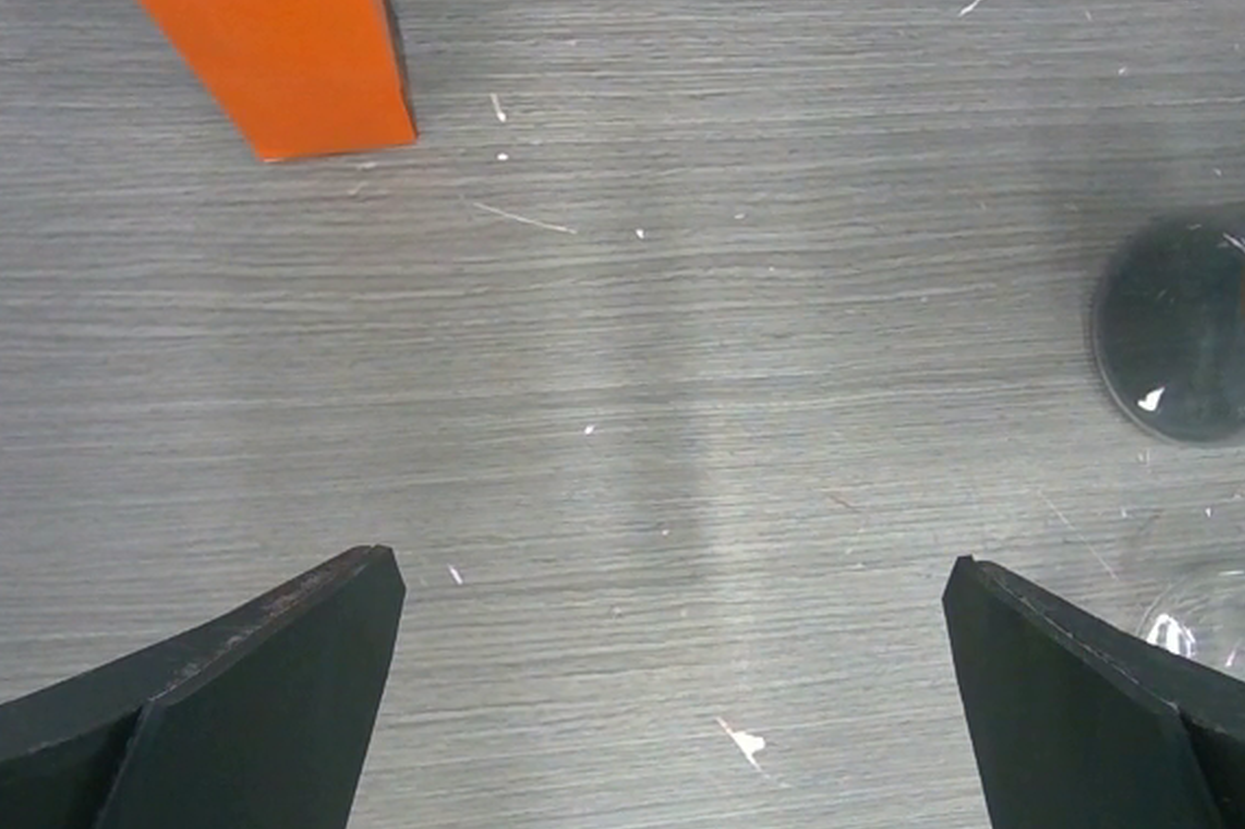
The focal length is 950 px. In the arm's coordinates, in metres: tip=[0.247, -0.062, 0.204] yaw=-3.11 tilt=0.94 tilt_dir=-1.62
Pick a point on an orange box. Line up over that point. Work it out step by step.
Orange box: pixel (280, 31)
Spot straight below the gripper: (621, 549)
Gap right in the image: about -0.091 m
Gap up in the image: about 0.134 m
Image right, in the arm's axes = (cos(yaw), sin(yaw)) = (cos(-3.11), sin(-3.11)) = (-1.000, -0.032)
Image up, in the arm's axes = (-sin(yaw), cos(yaw)) = (0.032, -1.000)
Move = gap right * image right + gap up * image up = -0.091 * (-1.000, -0.032) + 0.134 * (0.032, -1.000) = (0.095, -0.131) m
Goal = tip + move = (0.247, -0.062) + (0.095, -0.131) = (0.342, -0.193) m
Distance to move = sqrt(0.095^2 + (-0.131)^2) = 0.162 m
Lined up to begin with (within 0.02 m)? 0.162 >= 0.02, so no
